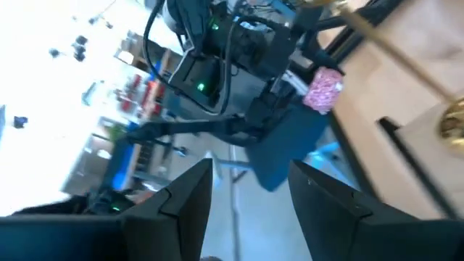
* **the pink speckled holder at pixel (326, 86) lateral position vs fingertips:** Right 0.13 metres
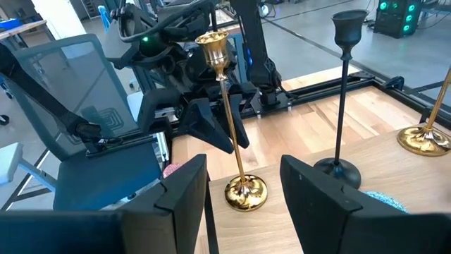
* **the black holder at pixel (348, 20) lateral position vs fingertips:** Right 0.11 metres
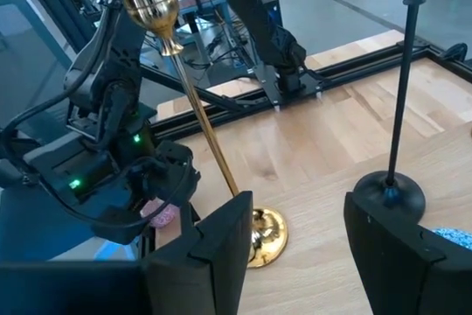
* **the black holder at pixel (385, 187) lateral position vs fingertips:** Right 0.09 metres
